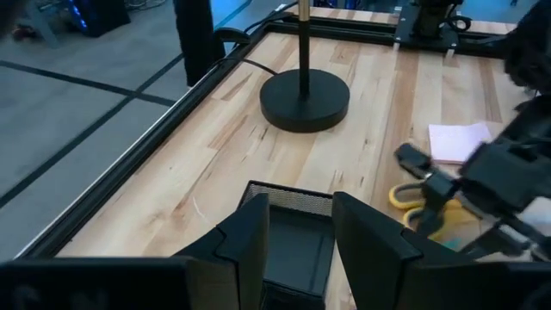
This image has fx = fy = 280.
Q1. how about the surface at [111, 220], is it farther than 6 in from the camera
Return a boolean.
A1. true

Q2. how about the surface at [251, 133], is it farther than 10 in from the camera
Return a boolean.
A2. true

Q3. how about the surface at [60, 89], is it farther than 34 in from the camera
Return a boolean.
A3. true

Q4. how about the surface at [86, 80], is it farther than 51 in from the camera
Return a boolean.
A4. true

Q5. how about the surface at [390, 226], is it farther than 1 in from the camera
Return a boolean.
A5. true

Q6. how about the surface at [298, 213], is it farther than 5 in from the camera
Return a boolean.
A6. true

